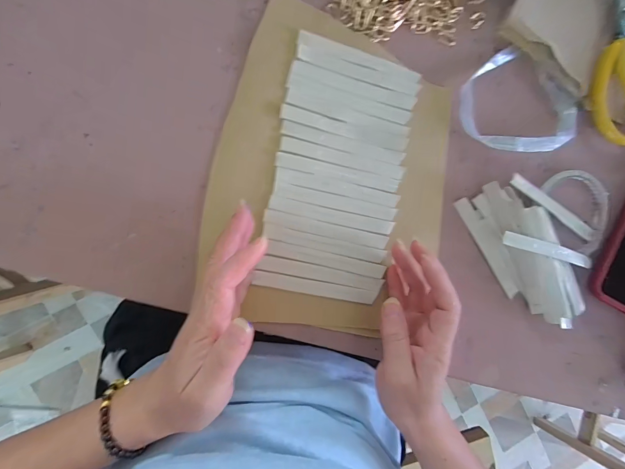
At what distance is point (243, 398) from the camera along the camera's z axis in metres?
0.273

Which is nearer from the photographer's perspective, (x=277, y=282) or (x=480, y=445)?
(x=277, y=282)

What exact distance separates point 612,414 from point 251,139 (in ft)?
1.553

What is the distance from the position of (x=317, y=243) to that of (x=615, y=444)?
1388 millimetres

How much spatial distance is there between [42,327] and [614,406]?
1.223 meters

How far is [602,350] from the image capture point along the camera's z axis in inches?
12.94

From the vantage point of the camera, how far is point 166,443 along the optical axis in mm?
252

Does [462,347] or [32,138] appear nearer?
[32,138]

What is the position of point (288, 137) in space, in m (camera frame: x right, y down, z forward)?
(-0.020, -0.088, 0.288)

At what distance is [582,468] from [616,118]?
1.381 meters

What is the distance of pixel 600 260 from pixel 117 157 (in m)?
0.470

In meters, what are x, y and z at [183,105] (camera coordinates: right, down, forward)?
(-0.111, -0.112, 0.283)

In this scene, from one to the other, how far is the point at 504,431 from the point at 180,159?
1293 mm

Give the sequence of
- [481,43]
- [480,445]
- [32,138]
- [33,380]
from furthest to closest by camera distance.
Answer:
[33,380] > [480,445] > [481,43] > [32,138]

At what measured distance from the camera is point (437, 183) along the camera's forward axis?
305 millimetres

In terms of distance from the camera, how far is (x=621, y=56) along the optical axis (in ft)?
0.952

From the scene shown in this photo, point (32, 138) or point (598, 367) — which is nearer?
point (32, 138)

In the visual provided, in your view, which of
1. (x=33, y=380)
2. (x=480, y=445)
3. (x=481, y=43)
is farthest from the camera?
(x=33, y=380)

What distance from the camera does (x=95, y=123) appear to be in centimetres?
27.6

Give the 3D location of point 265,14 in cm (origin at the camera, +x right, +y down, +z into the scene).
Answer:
(-4.0, -19.4, 28.1)

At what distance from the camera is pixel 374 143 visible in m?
0.295

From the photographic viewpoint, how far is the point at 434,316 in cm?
23.9

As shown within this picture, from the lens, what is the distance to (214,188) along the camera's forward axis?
0.285 m
